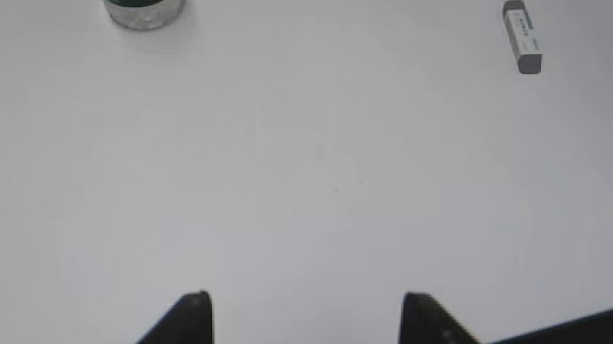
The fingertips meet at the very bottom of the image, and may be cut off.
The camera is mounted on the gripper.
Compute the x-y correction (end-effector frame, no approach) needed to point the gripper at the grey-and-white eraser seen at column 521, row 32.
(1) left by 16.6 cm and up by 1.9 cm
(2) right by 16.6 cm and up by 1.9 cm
(2) right by 16.6 cm and up by 1.9 cm
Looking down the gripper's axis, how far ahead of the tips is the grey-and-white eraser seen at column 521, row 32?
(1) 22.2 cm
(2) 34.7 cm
(2) 34.7 cm
